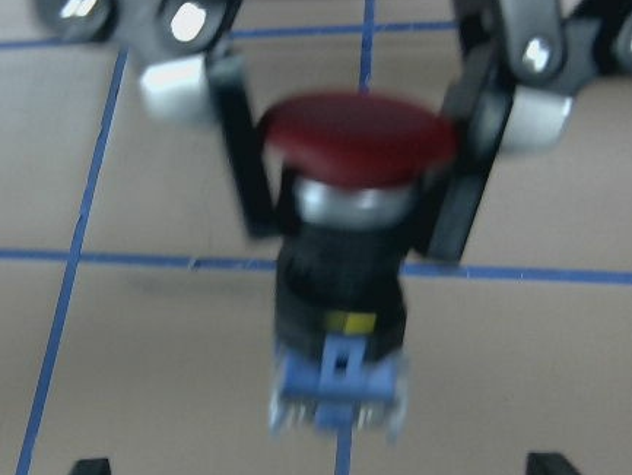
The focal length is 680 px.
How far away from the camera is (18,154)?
612mm

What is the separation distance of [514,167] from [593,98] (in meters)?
0.090

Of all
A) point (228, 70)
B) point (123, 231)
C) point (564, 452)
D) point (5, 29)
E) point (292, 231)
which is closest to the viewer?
point (228, 70)

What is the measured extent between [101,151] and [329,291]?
0.435 metres

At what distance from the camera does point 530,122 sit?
19.4 centimetres

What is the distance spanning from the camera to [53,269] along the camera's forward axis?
1.832ft

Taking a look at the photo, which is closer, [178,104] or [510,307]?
[178,104]

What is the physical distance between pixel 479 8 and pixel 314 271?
3.71 inches

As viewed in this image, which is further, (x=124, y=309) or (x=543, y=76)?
(x=124, y=309)

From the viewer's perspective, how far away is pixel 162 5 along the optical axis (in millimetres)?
170

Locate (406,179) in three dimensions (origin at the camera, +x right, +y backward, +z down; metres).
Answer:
(0.026, -0.197, -0.017)

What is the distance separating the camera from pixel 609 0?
0.569 ft

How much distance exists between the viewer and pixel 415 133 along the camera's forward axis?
193 millimetres

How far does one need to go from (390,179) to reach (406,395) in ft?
1.049

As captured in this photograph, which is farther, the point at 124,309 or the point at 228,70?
the point at 124,309

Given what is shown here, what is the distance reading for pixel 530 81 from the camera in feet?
0.609

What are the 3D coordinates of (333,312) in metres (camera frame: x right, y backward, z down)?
(0.006, -0.230, 0.025)

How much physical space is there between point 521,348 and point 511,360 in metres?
0.011

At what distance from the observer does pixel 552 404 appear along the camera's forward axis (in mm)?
473

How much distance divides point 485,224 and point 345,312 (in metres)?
0.327

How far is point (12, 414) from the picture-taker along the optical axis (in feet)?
1.677

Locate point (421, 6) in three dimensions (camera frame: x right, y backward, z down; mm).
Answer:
(96, -623, -211)

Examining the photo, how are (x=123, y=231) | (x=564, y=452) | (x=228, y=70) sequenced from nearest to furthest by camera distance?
1. (x=228, y=70)
2. (x=564, y=452)
3. (x=123, y=231)
